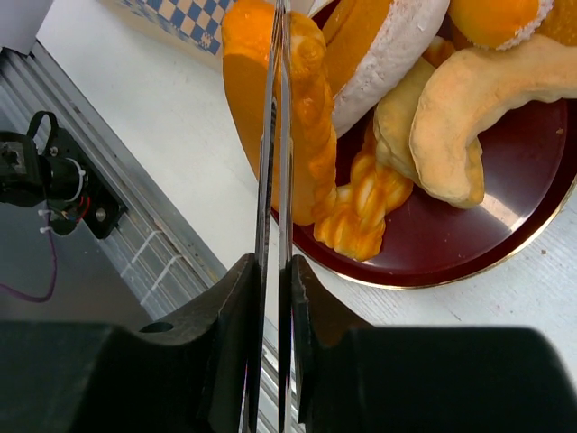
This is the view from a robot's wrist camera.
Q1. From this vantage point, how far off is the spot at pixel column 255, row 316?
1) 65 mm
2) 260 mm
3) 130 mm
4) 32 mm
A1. 3

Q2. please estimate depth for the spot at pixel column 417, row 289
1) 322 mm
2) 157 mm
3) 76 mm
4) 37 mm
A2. 1

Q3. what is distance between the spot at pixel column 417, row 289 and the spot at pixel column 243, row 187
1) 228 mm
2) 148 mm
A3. 1

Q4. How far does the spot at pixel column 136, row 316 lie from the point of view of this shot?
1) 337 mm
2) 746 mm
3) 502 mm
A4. 3

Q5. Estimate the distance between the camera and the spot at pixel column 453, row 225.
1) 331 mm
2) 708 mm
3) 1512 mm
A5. 1

